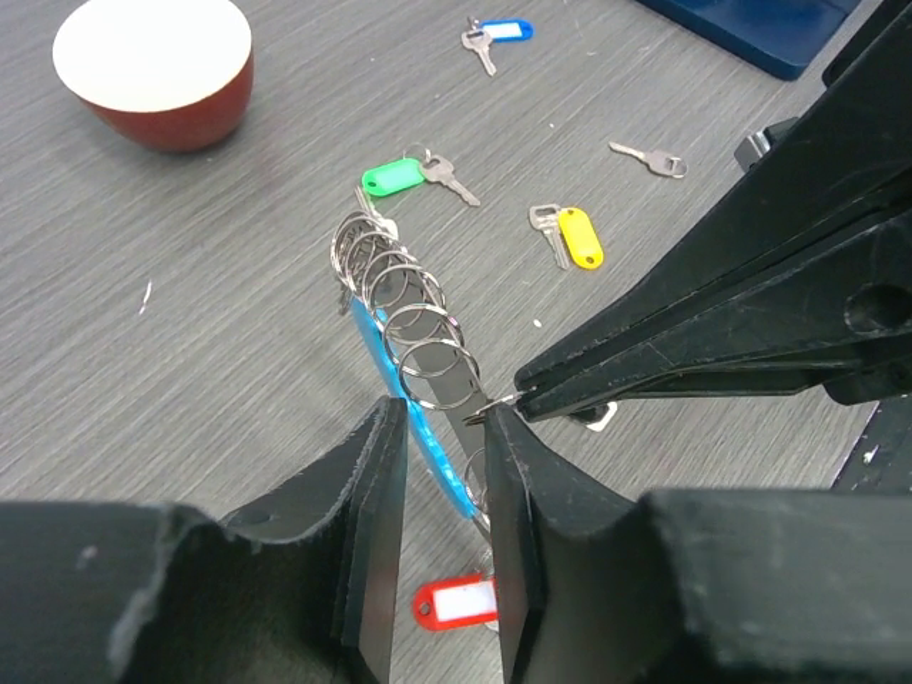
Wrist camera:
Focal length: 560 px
In this image, the farther of the green-tagged key located at column 401, row 174 and the red-tagged key located at column 458, row 602 from the gripper's fingertips is the green-tagged key.
From the camera's view, relative to the plain key located at column 666, row 164, the red-tagged key located at column 458, row 602 is on the left.
If the plain key located at column 666, row 164 were picked up and set down at the blue tag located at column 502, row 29, it would have traveled across the image to the left.
the blue tag is the destination; in depth from the camera, the red-tagged key located at column 458, row 602 goes farther
To line up with the gripper, the yellow-tagged key located at column 577, row 231 must be moved to the left in this image.
The vertical direction in the picture that takes the blue tag to the green-tagged key located at column 401, row 174 is down.
The vertical direction in the picture that takes the red-tagged key located at column 458, row 602 to the yellow-tagged key located at column 577, row 231 is up.
